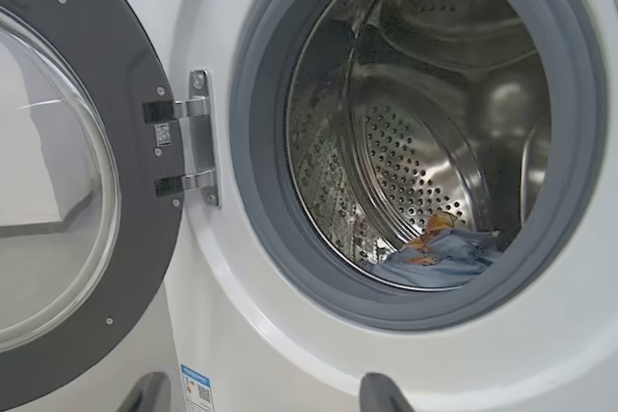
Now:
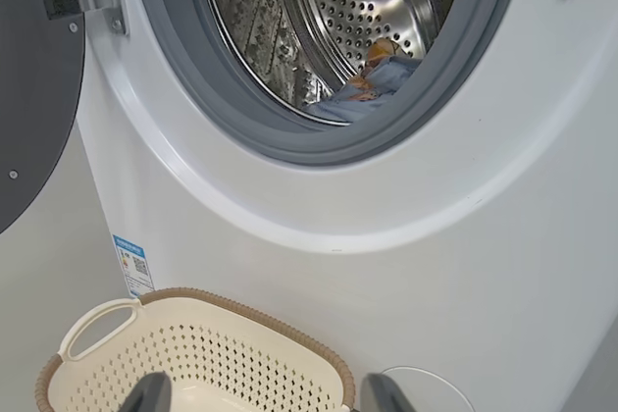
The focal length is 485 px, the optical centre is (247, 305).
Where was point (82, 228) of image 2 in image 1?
[138, 346]
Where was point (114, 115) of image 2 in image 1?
[198, 268]
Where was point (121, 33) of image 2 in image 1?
[213, 205]
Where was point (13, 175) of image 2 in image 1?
[109, 321]
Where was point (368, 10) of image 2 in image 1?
[421, 175]
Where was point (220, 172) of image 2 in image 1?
[295, 323]
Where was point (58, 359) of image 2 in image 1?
out of view
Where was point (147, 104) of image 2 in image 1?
[230, 261]
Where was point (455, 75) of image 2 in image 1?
[531, 272]
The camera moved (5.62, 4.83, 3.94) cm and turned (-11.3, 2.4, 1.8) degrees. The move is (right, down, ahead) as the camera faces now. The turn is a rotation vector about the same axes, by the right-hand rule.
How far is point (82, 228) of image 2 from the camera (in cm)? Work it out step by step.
In image 1: (138, 346)
Lens distortion: small
Corrected for the turn = (138, 346) rotated by (11.3, -2.4, -1.8) degrees = (116, 254)
Disparity in x = 116 - 82 = 34 px
Pixels from centre = 116 - 247 = -131 px
Depth = (focal length * move right - pixels from centre * move ahead) / disparity = (485 * 5.62 - (-131) * 3.94) / 34 = (2725.7 - (-516.14)) / 34 = 3241.84 / 34 = 95.3 cm
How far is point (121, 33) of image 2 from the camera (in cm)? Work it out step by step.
In image 1: (213, 205)
Lens distortion: small
Corrected for the turn = (213, 205) rotated by (11.3, -2.4, -1.8) degrees = (185, 101)
Disparity in y = 101 - 33 = 68 px
Pixels from centre = 101 - 305 = -204 px
Depth = (focal length * move down - pixels from centre * move ahead) / disparity = (485 * 4.83 - (-204) * 3.94) / 68 = (2342.55 - (-803.76)) / 68 = 3146.31 / 68 = 46.3 cm
